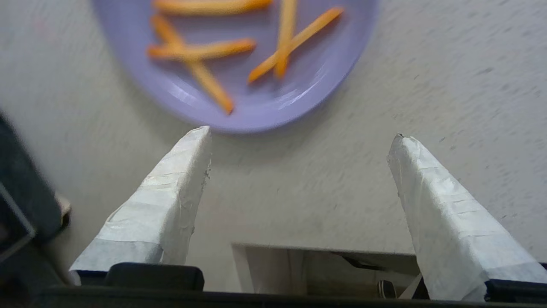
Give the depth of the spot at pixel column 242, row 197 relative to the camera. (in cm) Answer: It's roughly 28.0 cm from the lens.
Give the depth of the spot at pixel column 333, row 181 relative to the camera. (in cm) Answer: It's roughly 25.9 cm from the lens.
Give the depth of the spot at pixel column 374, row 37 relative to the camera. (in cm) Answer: It's roughly 20.4 cm from the lens.
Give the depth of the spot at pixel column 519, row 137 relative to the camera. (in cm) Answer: It's roughly 21.8 cm from the lens.
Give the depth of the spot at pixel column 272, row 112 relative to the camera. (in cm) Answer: It's roughly 22.6 cm from the lens.
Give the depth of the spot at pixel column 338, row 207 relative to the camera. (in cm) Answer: It's roughly 27.0 cm from the lens.
